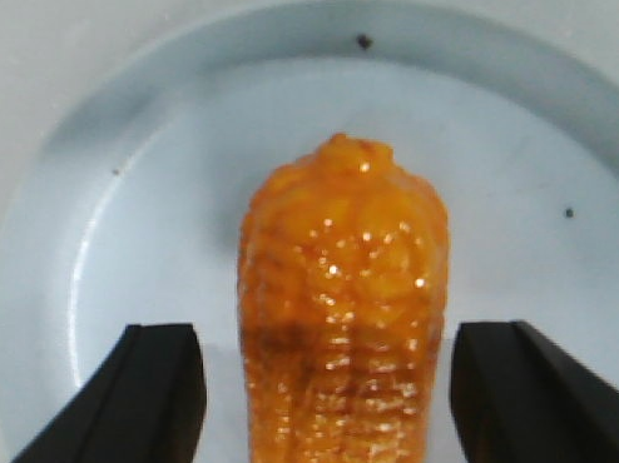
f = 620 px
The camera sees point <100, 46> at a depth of 152 mm.
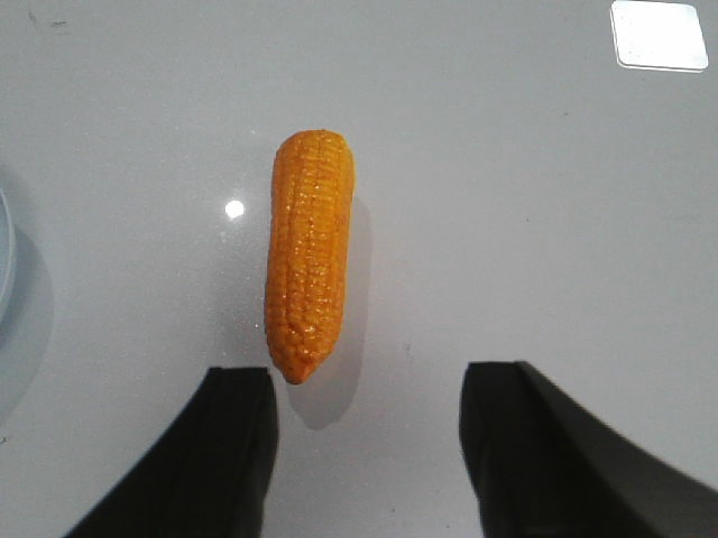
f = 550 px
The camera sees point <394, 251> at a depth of 312 mm.
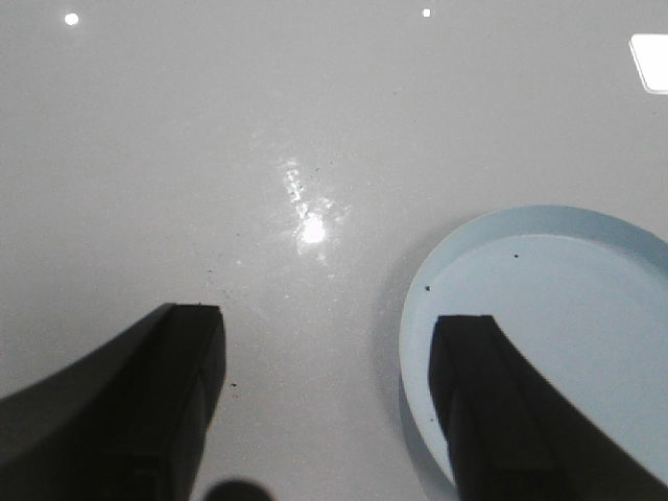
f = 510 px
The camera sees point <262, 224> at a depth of 328 mm.
